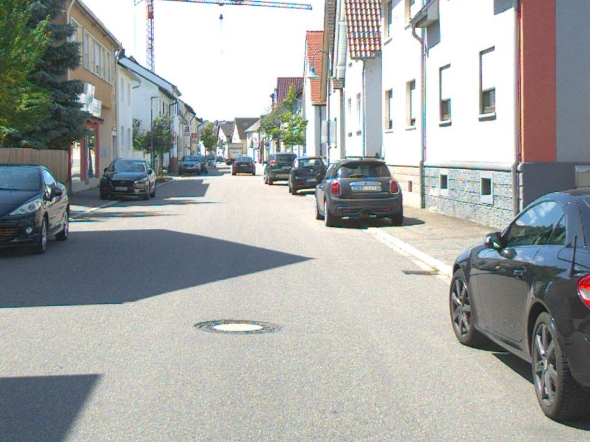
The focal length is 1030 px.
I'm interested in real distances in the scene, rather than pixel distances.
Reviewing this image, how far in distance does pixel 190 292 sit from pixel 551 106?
32.9 feet

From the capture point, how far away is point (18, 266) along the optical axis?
48.7 feet

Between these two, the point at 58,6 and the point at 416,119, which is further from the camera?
the point at 58,6

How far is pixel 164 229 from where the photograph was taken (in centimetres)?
2125

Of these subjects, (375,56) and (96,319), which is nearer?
(96,319)

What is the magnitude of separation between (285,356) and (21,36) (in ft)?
69.5

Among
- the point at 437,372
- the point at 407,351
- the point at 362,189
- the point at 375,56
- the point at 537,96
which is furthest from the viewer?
the point at 375,56

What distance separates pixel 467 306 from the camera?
8.63 metres

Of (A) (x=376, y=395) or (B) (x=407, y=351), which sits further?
(B) (x=407, y=351)

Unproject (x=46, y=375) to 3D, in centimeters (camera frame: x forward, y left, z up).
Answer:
(709, 172, -102)

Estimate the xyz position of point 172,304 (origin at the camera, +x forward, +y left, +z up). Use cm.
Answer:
(1049, 125, -81)

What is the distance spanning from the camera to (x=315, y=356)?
7.88 metres

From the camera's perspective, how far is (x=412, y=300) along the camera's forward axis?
11.3 metres

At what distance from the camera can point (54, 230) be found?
17637 mm

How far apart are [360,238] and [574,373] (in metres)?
13.7

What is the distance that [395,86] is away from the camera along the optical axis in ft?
108

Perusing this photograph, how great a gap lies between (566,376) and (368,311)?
14.4 ft

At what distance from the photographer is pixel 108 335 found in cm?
874

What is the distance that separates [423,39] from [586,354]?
893 inches

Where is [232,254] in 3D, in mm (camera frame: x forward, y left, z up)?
(15971, 968, -495)

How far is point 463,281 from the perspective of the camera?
28.6ft

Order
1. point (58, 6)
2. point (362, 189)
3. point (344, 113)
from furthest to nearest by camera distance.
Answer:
point (344, 113), point (58, 6), point (362, 189)

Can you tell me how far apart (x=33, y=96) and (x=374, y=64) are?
609 inches
